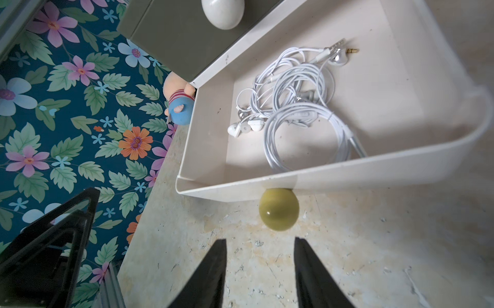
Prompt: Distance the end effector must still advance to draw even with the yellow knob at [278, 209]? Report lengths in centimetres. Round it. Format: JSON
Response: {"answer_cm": 2}

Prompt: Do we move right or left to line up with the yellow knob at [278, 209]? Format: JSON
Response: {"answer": "right"}

